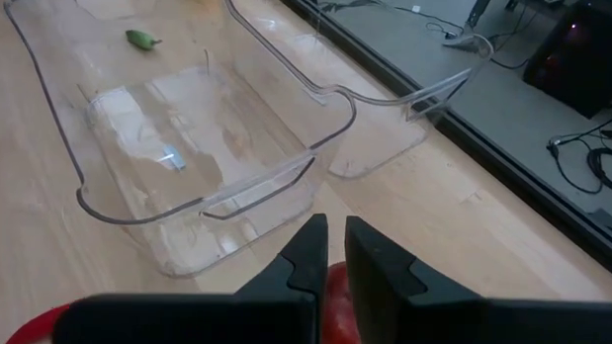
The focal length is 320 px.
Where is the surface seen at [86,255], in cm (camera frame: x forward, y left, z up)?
(24.0, 16.5, -6.3)

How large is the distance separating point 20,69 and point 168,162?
0.717 ft

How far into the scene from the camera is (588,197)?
1.501 m

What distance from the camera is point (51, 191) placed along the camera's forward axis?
0.268 meters

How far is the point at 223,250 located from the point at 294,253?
0.644ft

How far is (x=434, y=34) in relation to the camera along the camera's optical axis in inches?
89.47

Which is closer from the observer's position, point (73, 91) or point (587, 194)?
point (73, 91)

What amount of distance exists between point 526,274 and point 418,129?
17.8 centimetres

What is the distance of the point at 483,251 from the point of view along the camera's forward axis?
283mm

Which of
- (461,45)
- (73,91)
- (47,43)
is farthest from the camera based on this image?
(461,45)

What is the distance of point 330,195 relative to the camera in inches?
11.80

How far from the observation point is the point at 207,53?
16.14 inches

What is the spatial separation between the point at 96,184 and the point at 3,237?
0.070 m

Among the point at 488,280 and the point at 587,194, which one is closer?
the point at 488,280

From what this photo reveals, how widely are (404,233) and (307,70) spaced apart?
24.0 cm

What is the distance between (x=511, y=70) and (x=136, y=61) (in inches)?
95.58

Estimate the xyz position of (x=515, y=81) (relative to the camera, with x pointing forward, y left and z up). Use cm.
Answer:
(206.1, -136.5, 58.9)

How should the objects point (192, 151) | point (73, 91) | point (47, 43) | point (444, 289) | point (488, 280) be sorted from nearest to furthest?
point (444, 289)
point (488, 280)
point (192, 151)
point (73, 91)
point (47, 43)

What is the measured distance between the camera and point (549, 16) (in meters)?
2.247

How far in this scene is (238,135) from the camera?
0.330 metres

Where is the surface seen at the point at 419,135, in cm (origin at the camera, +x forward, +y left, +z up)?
(36.2, -12.9, 4.1)

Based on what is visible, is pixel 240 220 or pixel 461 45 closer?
pixel 240 220

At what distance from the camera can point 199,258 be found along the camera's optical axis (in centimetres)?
24.9
